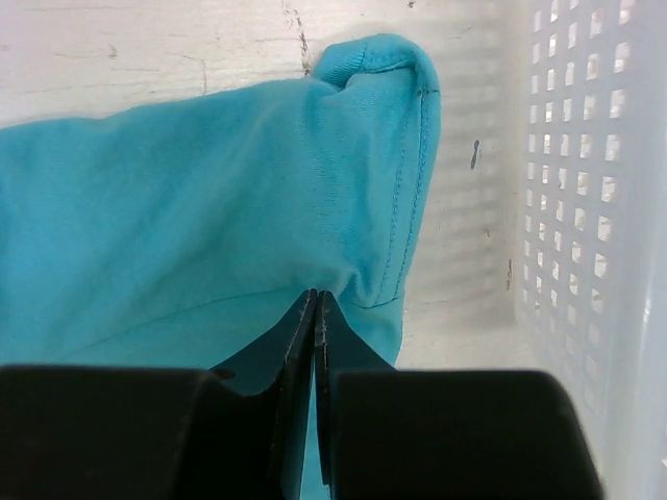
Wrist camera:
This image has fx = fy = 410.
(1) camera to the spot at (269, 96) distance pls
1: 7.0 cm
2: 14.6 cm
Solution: 2
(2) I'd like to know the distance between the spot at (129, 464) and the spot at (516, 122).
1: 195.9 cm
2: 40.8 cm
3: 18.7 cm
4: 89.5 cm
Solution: 3
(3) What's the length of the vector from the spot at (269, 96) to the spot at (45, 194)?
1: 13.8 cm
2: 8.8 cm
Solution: 2
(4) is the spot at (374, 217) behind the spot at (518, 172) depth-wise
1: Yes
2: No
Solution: 2
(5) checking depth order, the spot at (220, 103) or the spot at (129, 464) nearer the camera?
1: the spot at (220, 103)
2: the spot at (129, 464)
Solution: 2
